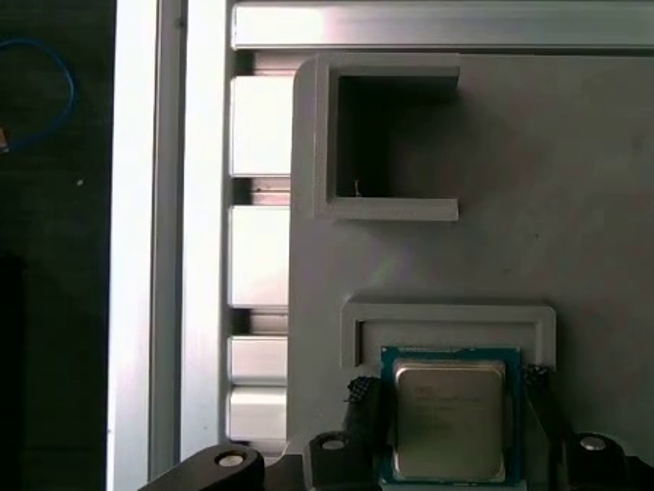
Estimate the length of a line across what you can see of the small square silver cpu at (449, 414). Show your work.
True size ~ 3.2 cm
Endpoints: (448, 480), (450, 361)
Apparent size = sqrt((450 - 448)**2 + (480 - 361)**2) = 119 px
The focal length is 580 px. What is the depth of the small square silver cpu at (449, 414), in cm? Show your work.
Distance = focal length * true size / apparent size = 580 * 3.2 / 119 = 15.6 cm
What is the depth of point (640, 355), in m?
0.169
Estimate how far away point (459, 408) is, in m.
0.152
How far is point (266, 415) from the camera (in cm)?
17.7
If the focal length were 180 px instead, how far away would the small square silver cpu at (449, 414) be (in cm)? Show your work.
Distance = focal length * true size / apparent size = 180 * 3.2 / 119 = 4.8 cm
